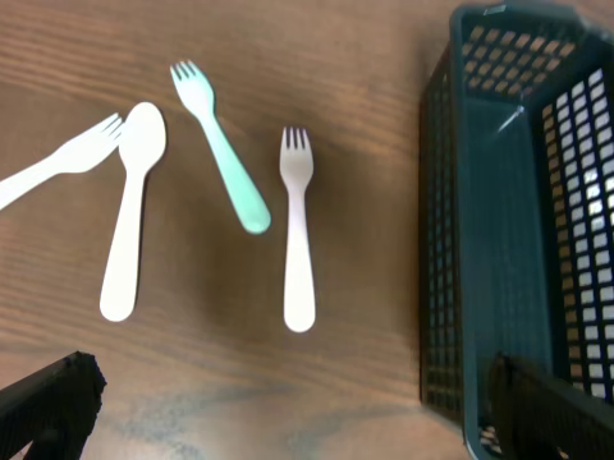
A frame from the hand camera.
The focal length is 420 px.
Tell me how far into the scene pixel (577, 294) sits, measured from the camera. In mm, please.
Relative to the camera, pixel (577, 294) sits at a depth of 301 millimeters.
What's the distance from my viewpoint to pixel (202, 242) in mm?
Pixel (202, 242) is at a depth of 299 millimeters.
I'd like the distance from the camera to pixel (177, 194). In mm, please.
Relative to the camera, pixel (177, 194) sits at a depth of 306 millimeters.
